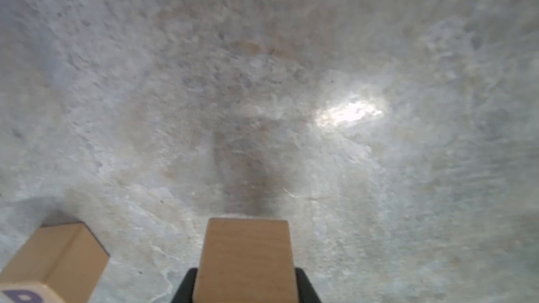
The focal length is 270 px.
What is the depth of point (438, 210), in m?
0.110
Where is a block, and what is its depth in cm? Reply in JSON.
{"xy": [246, 284], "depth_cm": 7.8}
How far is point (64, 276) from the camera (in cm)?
12.0
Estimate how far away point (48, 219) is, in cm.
13.6
